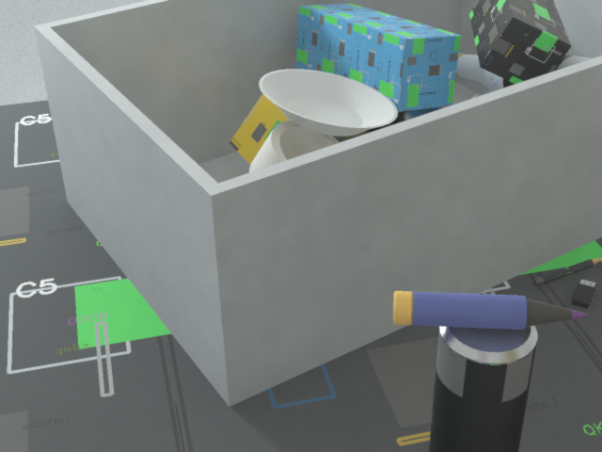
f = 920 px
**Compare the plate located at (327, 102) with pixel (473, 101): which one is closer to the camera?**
Pixel (473, 101).

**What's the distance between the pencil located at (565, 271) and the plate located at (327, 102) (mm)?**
Roughly 304 millimetres.

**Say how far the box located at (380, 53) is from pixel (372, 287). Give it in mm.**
Roughly 276 millimetres.

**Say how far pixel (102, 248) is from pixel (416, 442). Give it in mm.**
Roughly 427 millimetres.

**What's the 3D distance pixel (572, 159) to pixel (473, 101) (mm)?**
Roughly 165 millimetres.

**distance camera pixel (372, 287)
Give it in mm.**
Roughly 838 millimetres.

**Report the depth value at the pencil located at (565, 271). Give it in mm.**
Roughly 950 millimetres.

